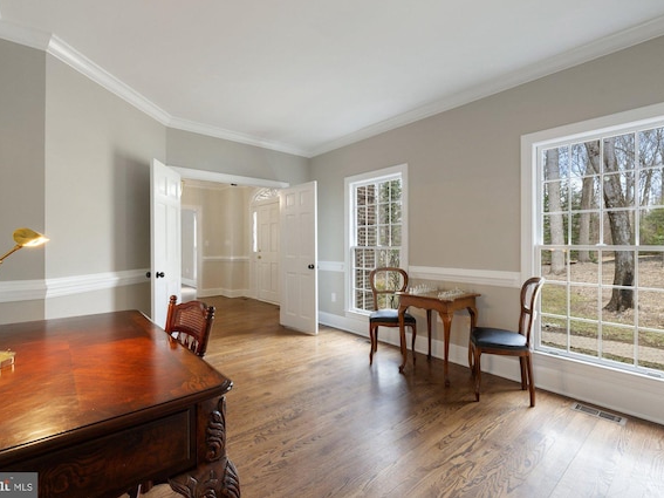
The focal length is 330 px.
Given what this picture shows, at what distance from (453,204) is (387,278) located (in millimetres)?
1246

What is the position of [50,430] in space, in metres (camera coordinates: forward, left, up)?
(0.71, 0.60, -0.39)

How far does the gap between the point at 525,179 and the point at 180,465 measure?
3092 millimetres

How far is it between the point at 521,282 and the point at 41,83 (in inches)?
161

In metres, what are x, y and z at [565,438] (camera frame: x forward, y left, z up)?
(2.04, -1.45, -1.18)

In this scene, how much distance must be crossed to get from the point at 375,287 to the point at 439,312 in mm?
1254

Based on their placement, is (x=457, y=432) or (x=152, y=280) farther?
(x=152, y=280)

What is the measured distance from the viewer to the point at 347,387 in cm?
277

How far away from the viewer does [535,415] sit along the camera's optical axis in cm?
231

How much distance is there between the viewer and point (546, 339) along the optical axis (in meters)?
2.83

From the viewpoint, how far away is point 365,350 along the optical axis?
371 centimetres

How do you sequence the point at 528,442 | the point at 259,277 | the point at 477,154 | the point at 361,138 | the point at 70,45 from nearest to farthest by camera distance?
the point at 528,442 → the point at 70,45 → the point at 477,154 → the point at 361,138 → the point at 259,277

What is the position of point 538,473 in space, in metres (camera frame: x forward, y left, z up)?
(1.74, -1.09, -1.19)

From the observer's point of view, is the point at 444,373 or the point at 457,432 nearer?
the point at 457,432

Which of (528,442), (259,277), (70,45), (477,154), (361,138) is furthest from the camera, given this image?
(259,277)

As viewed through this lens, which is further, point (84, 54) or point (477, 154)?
point (477, 154)

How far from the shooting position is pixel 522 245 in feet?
9.36

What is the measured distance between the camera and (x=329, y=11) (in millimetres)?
2108

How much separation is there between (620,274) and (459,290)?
120 cm

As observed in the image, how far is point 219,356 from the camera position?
351cm

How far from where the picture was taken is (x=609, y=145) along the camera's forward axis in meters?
2.51

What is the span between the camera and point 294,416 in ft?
7.53

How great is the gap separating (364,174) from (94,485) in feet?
13.0
